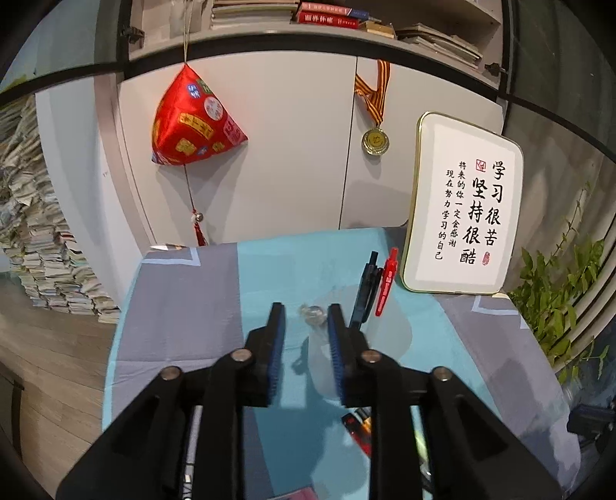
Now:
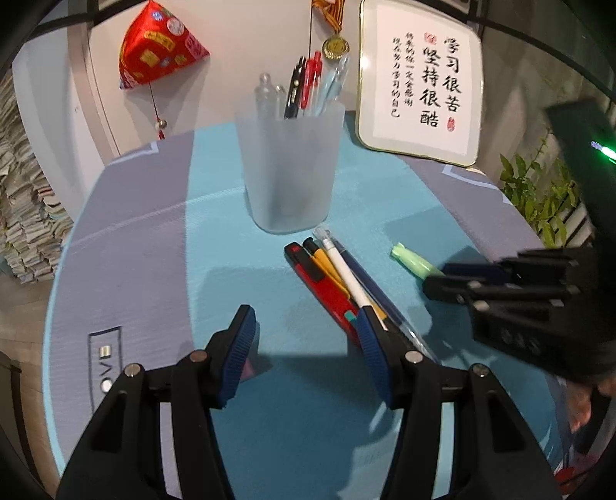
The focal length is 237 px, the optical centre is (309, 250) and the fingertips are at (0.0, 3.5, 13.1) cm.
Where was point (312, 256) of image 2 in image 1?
[362, 423]
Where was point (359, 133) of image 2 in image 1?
[404, 276]
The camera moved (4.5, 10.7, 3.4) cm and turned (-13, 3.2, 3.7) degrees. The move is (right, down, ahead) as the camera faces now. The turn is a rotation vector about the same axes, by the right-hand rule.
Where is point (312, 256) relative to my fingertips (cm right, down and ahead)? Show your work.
Same point in image 1: (362, 423)
Lens distortion: too large to triangulate
Depth ≈ 16.5 cm
Right of the camera = (x - centre x) × depth / focal length = (312 - 309) × 16.5 / 237 = 0.2 cm
Down from the camera = (y - centre y) × depth / focal length = (256 - 250) × 16.5 / 237 = 0.4 cm
Offset = (right, down, depth) - fingertips = (0.2, 0.4, 16.5) - (0.0, 3.5, 13.1) = (0.2, -3.1, 3.4) cm
Between the fingers? no
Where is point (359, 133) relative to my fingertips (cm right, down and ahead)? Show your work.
Same point in image 1: (404, 276)
Lens distortion: too large to triangulate
Depth ≈ 26.5 cm
Right of the camera ≈ 6.3 cm
Down from the camera ≈ -14.7 cm
Offset = (right, down, depth) - fingertips = (6.3, -14.7, 26.5) - (0.0, 3.5, 13.1) = (6.3, -18.2, 13.4) cm
Between the fingers? no
